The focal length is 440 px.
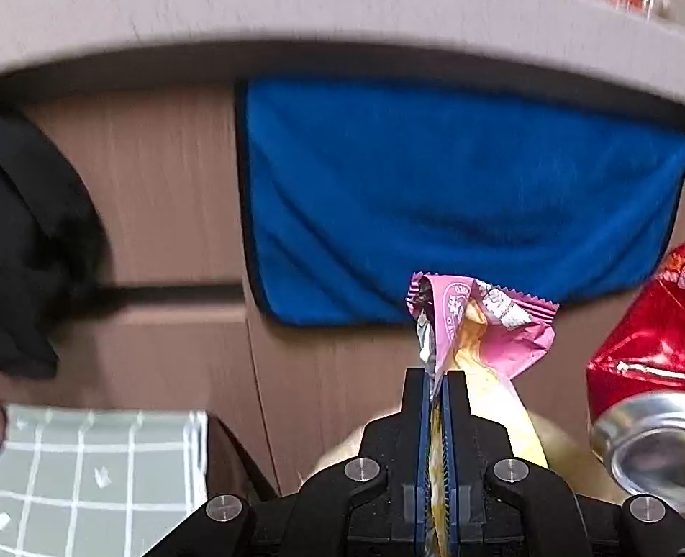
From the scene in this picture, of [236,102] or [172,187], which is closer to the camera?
[236,102]

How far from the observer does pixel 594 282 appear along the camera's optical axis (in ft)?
1.079

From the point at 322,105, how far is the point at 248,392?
0.758 feet

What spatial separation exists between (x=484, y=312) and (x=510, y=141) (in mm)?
176

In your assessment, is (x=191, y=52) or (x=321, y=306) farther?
(x=321, y=306)

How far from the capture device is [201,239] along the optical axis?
0.925ft

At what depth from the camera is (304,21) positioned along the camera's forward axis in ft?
0.665

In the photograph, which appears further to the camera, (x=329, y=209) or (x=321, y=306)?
(x=321, y=306)

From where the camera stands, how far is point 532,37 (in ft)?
0.704

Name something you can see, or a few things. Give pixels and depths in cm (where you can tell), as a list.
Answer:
- can (660, 333)
- green grid mat (35, 499)
- blue towel (467, 197): 27.7 cm

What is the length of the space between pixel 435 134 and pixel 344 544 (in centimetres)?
24.0

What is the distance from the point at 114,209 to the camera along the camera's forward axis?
0.262 meters

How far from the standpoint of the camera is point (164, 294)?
30.5 centimetres

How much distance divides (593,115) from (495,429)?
0.872 feet

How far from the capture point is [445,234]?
29.0 centimetres

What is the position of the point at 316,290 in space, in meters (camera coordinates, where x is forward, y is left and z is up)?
(0.298, 0.017, -0.008)

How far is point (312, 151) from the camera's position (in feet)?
0.823

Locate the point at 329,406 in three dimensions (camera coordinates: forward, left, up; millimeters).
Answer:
(370, 13, -109)
